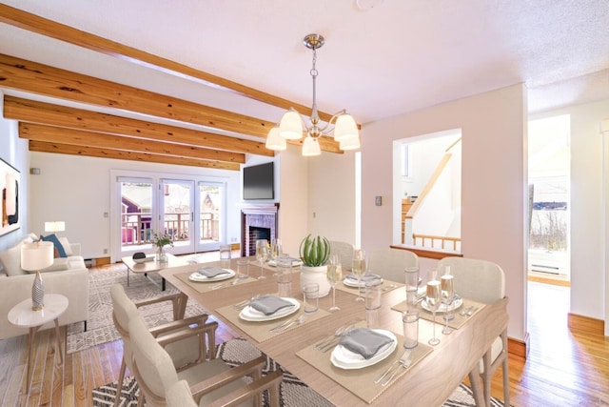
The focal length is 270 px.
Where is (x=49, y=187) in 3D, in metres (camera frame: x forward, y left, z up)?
(5.28, 4.93, 0.31)

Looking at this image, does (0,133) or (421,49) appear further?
(0,133)

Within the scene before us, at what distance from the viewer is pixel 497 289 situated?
1.59 meters

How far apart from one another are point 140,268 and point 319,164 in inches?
130

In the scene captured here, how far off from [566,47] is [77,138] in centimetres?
598

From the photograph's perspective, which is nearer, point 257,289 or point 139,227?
point 257,289

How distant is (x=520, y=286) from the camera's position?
2436mm

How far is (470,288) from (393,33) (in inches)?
65.3

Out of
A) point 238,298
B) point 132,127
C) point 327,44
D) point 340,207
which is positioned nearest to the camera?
point 238,298

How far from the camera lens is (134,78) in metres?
2.46

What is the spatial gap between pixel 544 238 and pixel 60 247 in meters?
7.93

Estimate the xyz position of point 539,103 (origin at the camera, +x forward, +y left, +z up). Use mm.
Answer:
(2863, -2454, 1045)

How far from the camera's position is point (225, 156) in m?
6.09

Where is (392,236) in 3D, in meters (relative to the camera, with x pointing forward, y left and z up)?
(3.42, -1.10, -0.42)

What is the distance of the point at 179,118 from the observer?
300 cm

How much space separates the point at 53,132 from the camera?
4.29m

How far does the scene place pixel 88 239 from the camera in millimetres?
5621

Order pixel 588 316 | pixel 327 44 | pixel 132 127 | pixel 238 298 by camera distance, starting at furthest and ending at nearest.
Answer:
pixel 132 127, pixel 588 316, pixel 327 44, pixel 238 298

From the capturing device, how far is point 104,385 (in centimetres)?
192

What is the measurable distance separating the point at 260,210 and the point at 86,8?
416 cm

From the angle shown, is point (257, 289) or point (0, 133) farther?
point (0, 133)

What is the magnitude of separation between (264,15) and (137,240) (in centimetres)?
630

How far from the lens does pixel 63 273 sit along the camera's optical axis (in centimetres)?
260
